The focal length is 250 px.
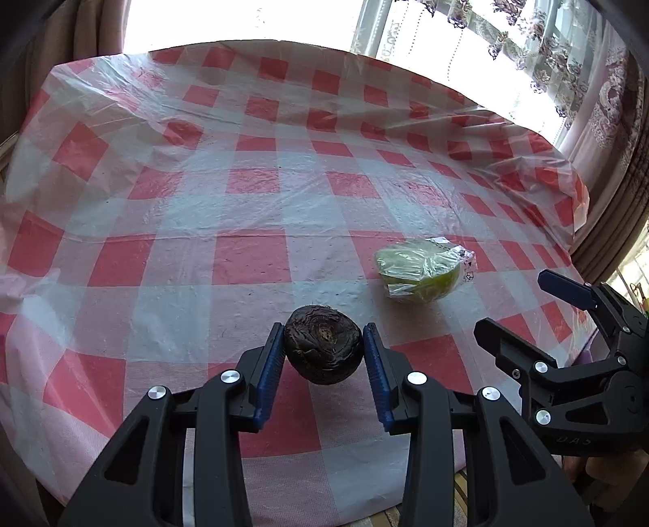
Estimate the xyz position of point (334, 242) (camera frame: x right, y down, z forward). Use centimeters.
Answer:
(0.7, -2.3, 21.0)

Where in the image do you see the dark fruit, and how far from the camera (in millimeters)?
(323, 351), 106 millimeters

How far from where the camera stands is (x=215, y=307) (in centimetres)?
14.9

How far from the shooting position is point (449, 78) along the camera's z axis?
1.623ft

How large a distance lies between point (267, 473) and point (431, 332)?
0.472ft

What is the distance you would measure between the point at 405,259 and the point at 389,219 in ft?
0.340

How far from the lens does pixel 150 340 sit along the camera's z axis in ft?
0.404

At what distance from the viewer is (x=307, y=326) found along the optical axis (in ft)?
0.374

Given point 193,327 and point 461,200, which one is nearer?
point 193,327

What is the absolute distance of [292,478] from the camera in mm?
94

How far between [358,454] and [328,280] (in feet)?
0.393

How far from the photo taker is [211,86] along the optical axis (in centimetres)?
32.0

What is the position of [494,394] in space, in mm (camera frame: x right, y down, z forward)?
(56, 41, 61)

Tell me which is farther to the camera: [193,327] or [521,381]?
[193,327]

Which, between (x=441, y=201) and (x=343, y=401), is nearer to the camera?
(x=343, y=401)

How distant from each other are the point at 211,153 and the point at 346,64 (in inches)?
14.33

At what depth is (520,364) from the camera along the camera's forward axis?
0.085 meters

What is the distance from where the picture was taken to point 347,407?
0.414ft
